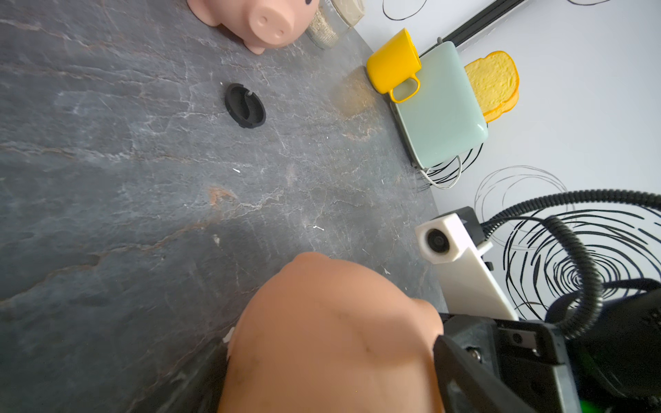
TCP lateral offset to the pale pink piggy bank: 1.7 inches left
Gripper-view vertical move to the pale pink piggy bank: up
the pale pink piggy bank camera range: 6.9 inches
